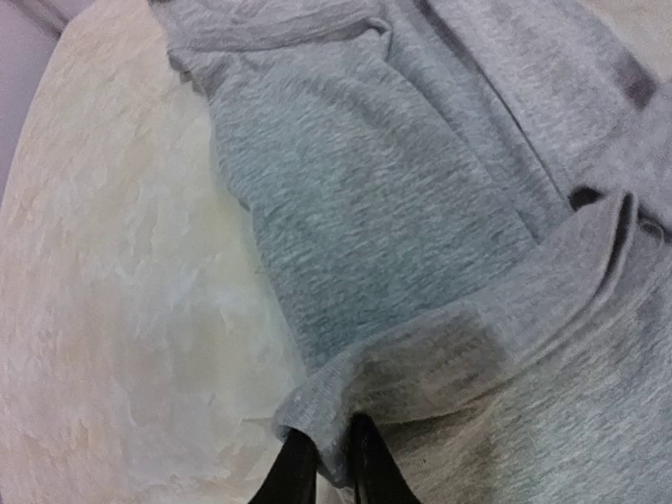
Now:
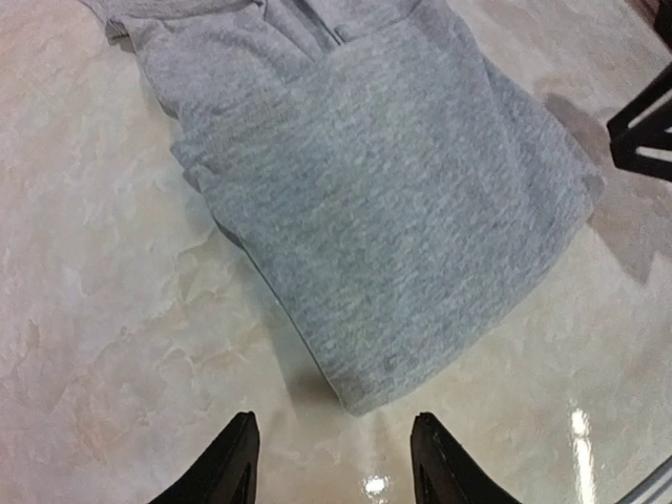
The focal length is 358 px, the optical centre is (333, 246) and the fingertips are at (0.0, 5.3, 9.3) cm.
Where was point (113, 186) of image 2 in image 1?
[169, 298]
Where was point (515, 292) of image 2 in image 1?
out of view
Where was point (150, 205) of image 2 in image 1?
[211, 341]
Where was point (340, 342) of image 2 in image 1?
out of view
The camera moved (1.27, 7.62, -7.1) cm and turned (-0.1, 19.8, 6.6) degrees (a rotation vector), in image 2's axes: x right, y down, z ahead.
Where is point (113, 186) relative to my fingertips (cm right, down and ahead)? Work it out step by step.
In image 1: (169, 298)
Lens distortion: too large to triangulate
Depth by eye ≈ 19.6 cm
Right of the camera ≈ -14.0 cm
Down from the camera ≈ -3.8 cm
From the fingertips = (right, down, depth) − fingertips = (-14.0, -3.8, 19.6) − (0.0, 5.3, 9.3) = (-14.0, -9.1, 10.3) cm
Between the fingers? no
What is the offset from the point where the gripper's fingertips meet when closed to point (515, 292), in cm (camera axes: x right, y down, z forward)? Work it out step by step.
In image 1: out of view, so can't triangulate
Depth by eye ≈ 17.2 cm
Right of the camera ≈ 9.6 cm
Down from the camera ≈ 2.4 cm
From the fingertips = (right, down, depth) − fingertips = (9.6, 2.4, 17.2) − (0.0, 5.3, 9.3) = (9.6, -2.9, 7.9) cm
Between the fingers? no
